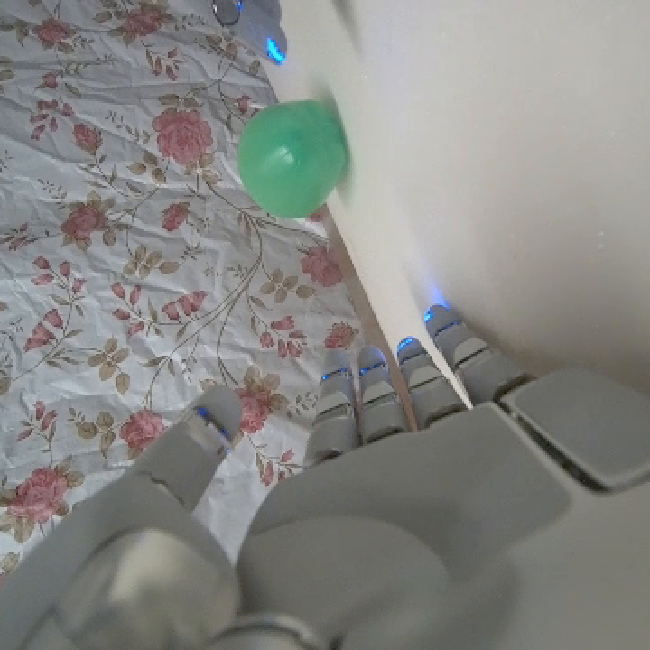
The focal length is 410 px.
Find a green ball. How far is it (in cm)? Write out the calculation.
Pixel: (291, 152)
Endpoints: (239, 159), (345, 159)
Span in the image = 345 - 239 = 106 px
True span ≈ 6.9 cm
Depth = focal length * true span / span in the image = 410 * 6.9 / 106 = 26.7 cm
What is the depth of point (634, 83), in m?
0.075
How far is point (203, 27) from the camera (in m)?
0.627
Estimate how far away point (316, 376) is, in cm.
52.8
